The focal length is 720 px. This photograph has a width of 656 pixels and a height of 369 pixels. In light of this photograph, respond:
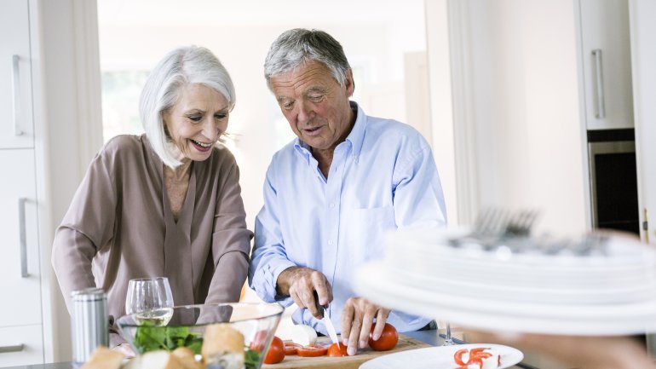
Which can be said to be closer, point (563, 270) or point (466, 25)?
point (563, 270)

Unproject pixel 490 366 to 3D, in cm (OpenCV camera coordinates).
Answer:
(31, 34, 136)

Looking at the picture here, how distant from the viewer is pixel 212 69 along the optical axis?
2.06 metres

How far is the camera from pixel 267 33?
27.0 feet

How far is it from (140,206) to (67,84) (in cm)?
170

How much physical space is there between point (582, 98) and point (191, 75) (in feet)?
6.25

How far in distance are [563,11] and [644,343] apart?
150cm

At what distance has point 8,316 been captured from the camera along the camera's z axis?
303 cm

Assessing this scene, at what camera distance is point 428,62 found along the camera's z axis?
166 inches

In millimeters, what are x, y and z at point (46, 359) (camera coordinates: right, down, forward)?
(-1200, 744, 3070)

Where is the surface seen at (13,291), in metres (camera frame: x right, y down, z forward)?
(-1.33, 0.45, 3.04)

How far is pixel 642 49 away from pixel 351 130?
56.1 inches

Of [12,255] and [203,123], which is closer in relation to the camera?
[203,123]

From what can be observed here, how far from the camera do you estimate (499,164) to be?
3984 mm

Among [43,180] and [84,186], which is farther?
[43,180]

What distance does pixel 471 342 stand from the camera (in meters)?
1.91

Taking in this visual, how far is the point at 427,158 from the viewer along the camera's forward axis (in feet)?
6.72

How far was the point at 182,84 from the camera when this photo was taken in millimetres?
2041

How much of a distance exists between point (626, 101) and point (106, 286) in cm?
238

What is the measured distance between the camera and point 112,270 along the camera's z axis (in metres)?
2.08

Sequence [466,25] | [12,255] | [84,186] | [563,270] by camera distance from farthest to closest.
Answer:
[466,25], [12,255], [84,186], [563,270]

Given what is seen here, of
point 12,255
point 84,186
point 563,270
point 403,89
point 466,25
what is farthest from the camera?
point 403,89

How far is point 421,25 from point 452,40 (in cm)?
413
